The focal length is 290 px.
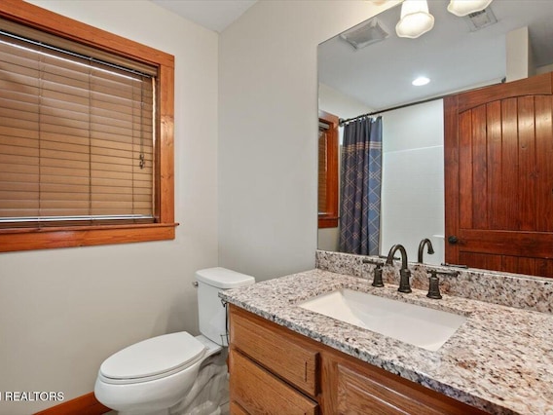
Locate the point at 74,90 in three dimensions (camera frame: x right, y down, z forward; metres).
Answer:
(-1.13, -0.66, 1.67)

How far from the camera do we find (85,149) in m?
1.70

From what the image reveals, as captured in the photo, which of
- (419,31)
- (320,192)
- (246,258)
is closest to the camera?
(419,31)

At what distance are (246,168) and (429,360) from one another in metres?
1.58

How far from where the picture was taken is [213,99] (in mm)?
2213

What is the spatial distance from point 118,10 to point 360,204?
1.85 metres

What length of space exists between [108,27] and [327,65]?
4.37 ft

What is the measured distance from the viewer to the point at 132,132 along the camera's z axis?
189cm

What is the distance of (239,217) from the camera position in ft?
6.67

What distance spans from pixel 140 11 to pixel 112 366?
2.04 meters

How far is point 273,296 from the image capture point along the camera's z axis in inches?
40.3

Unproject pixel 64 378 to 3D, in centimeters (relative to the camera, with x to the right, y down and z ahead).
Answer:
(-114, 93, 161)

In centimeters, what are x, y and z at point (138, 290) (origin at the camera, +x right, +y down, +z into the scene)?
(-87, 53, 186)

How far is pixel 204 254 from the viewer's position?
2.16 metres

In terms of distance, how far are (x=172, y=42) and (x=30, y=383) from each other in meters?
2.15

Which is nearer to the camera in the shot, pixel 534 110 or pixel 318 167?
pixel 534 110

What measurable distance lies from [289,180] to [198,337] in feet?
3.56

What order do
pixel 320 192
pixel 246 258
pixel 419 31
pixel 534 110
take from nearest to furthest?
pixel 534 110 < pixel 419 31 < pixel 320 192 < pixel 246 258

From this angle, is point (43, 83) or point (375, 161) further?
point (43, 83)

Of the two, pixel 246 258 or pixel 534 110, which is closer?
pixel 534 110

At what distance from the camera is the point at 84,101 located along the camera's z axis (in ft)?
5.57

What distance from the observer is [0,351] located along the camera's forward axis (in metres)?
1.44

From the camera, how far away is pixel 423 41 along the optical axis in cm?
113
